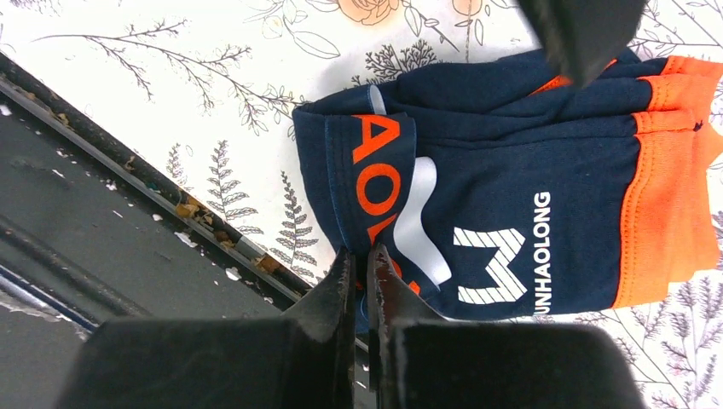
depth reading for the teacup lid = No teacup lid visible.
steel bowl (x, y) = Not found.
